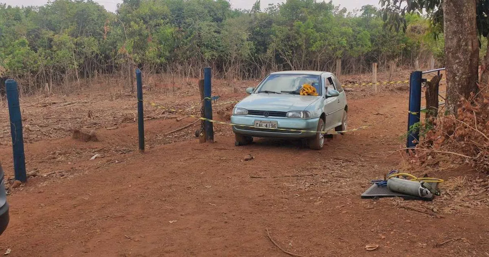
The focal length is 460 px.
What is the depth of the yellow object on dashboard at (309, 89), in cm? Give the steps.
Edge pixels: (299, 92), (318, 93)
True size: about 38.3 cm
Apparent size = sqrt((318 - 299)^2 + (93 - 92)^2) = 19 px
Distance from the camera = focal length * true size / apparent size = 460 * 38.3 / 19 = 927.3 cm
